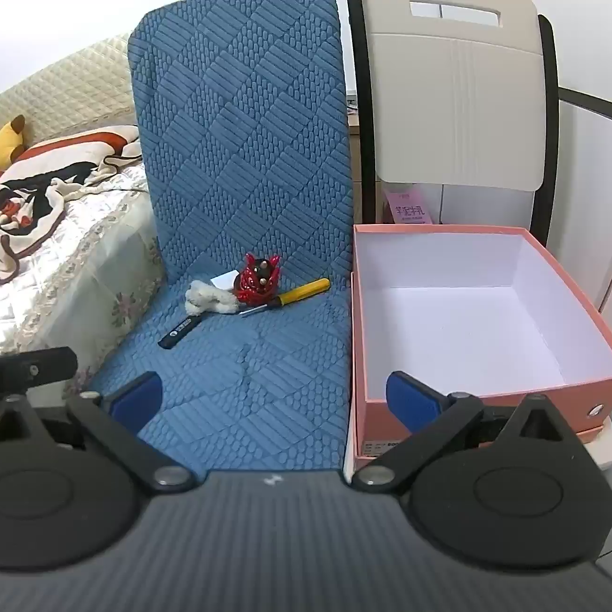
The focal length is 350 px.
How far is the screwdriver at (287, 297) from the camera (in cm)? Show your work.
Physical span ≈ 16.0 cm
Endpoints: (241, 314), (329, 282)
Span in the image = √((329 − 241)² + (314 − 282)²) = 94 px
Distance = focal length × physical span ÷ span in the image = 350 × 16.0 ÷ 94 = 59.6 cm
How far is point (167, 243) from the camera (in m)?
0.627
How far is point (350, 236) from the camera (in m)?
0.545
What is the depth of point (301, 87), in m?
0.442
